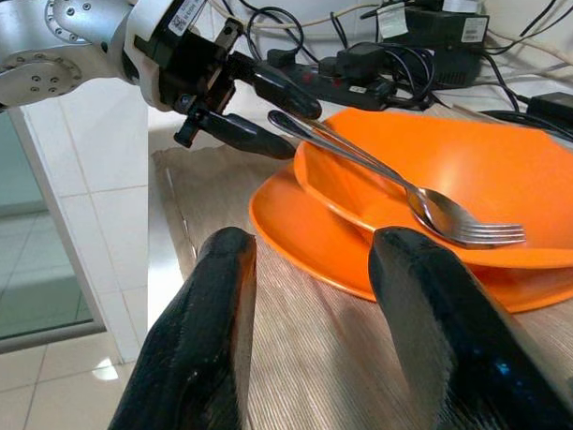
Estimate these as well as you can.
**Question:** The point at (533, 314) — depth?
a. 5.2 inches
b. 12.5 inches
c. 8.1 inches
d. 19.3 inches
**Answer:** c

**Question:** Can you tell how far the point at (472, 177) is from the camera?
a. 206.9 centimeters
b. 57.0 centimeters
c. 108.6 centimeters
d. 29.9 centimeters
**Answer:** d

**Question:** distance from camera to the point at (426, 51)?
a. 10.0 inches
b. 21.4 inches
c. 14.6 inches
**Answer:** b

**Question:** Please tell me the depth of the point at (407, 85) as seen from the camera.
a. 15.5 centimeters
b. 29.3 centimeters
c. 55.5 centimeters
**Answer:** c

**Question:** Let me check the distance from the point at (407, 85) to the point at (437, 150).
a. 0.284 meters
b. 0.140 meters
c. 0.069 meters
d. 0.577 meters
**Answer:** a

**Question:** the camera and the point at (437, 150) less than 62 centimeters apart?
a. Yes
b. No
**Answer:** a

